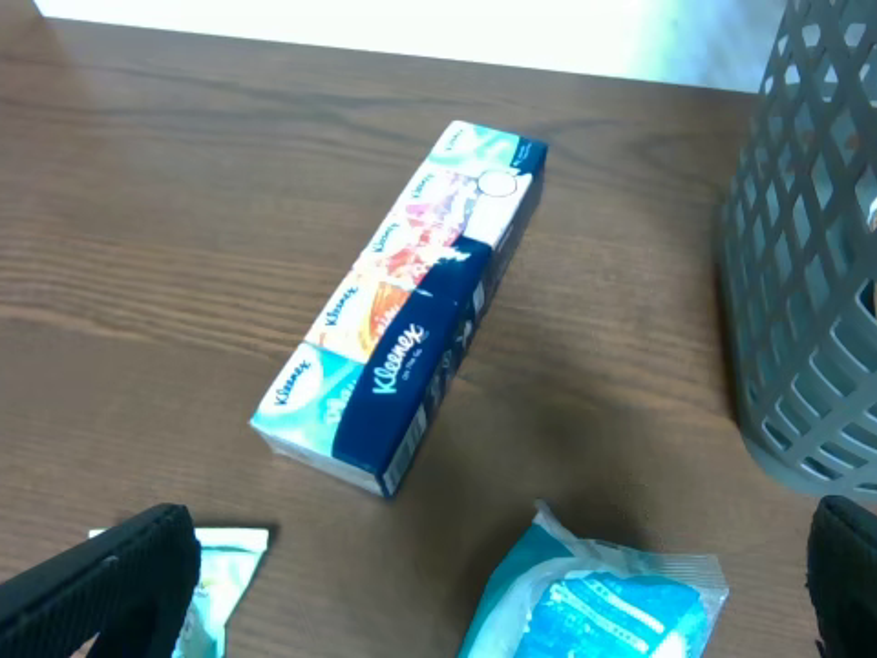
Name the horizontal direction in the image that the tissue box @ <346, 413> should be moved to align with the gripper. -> Right
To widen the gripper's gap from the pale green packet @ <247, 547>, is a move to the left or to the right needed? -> Right
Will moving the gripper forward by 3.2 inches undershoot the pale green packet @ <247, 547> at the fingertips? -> Yes
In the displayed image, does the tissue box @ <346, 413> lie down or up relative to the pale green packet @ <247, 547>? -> Up
